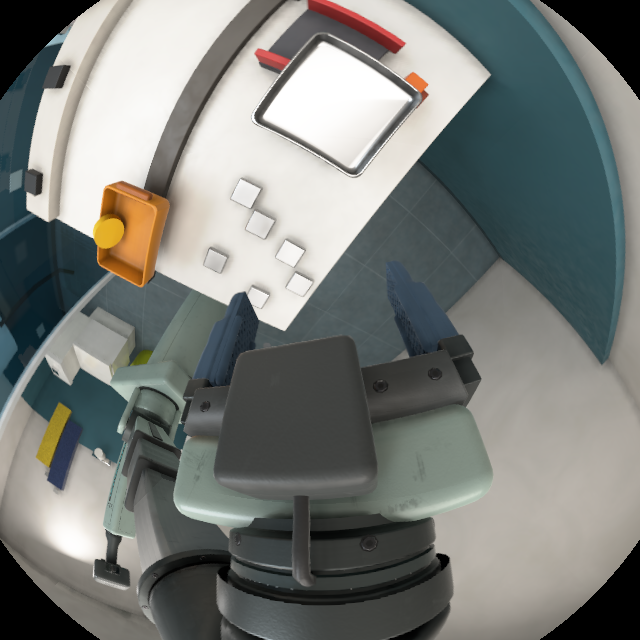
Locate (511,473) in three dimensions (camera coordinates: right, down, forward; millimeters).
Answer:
(920, 737, 678)

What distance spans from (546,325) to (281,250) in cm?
135.3

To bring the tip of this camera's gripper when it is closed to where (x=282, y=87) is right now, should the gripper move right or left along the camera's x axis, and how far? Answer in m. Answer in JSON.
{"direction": "left", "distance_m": 0.034}

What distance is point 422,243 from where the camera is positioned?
1.209 metres

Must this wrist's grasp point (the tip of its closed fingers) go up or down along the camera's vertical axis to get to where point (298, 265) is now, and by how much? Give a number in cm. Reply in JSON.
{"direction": "up", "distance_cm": 6.7}

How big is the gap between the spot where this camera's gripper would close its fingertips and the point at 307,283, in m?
0.218

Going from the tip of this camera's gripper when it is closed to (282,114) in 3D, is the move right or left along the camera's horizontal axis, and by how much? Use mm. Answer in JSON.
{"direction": "left", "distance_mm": 34}

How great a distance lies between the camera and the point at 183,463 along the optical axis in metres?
0.056

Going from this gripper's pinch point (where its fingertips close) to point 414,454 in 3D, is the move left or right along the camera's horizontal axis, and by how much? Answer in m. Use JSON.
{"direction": "right", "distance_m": 0.025}

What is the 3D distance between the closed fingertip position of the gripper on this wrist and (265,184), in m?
0.217

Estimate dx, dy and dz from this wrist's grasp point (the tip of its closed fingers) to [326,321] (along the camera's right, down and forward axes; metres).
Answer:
(0.045, 0.028, 1.404)

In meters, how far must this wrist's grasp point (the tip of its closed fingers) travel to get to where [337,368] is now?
0.112

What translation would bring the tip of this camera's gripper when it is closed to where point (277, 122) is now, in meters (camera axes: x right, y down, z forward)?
(-0.039, -0.170, 0.008)

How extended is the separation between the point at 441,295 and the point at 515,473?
3.928 feet

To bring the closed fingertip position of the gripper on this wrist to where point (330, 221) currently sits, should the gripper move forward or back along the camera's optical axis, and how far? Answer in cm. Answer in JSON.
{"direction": "forward", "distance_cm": 15.9}

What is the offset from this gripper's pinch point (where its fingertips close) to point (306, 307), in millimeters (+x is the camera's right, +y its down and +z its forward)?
(-84, -61, 1325)

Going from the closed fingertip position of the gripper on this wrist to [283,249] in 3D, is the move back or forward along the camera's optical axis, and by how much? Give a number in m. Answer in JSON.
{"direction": "forward", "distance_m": 0.174}

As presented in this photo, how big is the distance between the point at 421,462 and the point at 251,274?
36.5 centimetres

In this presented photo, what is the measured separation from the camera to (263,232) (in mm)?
313

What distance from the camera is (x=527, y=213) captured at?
0.452 meters
